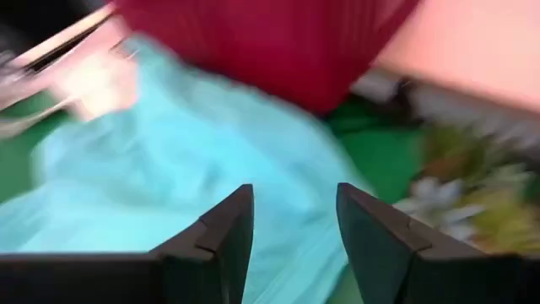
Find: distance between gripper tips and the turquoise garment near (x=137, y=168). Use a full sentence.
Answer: Right now, the turquoise garment near (x=137, y=168) is 28.8 cm from the gripper tips.
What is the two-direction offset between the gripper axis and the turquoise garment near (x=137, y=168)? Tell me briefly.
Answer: Shift 17.4 cm left and 8.2 cm down.
